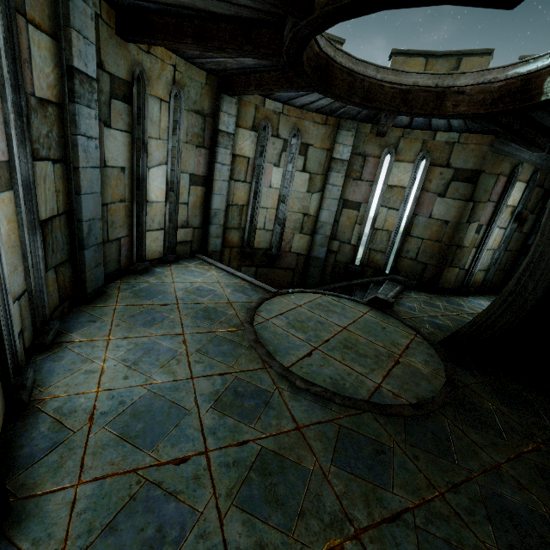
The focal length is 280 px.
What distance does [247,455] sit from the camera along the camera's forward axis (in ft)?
8.10

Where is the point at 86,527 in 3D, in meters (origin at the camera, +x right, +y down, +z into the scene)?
(-1.25, 1.67, 1.82)

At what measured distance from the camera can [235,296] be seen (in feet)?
18.1

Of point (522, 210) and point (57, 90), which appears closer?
point (57, 90)

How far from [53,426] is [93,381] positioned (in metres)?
0.55

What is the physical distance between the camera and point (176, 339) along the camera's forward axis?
3.85 metres

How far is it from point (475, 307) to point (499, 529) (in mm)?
6481

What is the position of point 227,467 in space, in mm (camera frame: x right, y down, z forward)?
(-405, 1633, 2338)

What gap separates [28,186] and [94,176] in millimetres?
1201

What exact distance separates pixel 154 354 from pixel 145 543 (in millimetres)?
1978

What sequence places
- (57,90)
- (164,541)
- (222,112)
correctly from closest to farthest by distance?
(164,541), (57,90), (222,112)

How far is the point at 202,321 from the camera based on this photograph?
4402mm

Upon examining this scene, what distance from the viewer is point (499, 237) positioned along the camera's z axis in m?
8.03

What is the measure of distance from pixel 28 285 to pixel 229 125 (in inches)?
212

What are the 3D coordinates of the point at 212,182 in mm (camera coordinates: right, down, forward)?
(-1540, -2283, 6797)

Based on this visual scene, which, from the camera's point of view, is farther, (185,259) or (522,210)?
(522,210)

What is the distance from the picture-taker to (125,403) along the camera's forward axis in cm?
275

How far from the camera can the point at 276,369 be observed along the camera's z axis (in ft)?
11.8

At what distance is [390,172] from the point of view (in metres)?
7.79

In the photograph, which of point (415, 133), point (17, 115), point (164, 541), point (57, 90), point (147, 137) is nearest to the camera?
point (164, 541)

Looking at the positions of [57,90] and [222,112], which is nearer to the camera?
[57,90]

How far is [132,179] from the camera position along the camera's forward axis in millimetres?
5023

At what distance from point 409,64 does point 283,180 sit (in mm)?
4231
